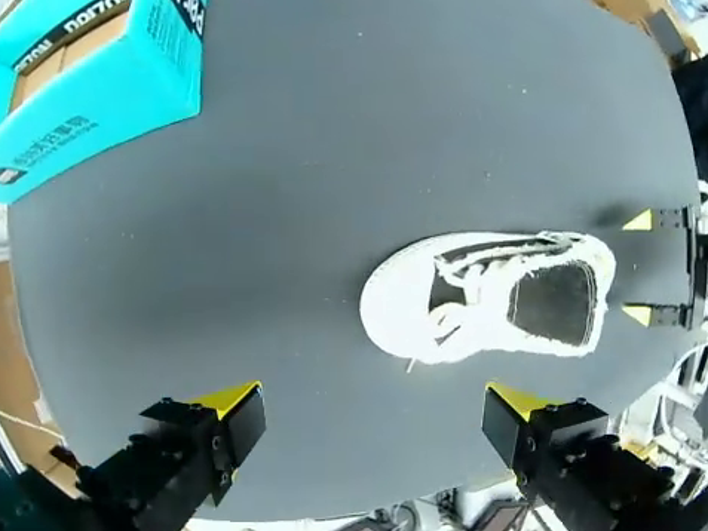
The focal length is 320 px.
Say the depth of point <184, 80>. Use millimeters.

206 mm

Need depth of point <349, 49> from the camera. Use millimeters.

255 mm

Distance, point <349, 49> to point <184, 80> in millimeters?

157 mm

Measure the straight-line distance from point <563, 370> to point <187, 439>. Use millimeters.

391 mm

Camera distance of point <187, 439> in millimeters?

62 mm

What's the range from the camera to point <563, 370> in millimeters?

304 mm

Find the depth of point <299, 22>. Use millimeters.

248 mm

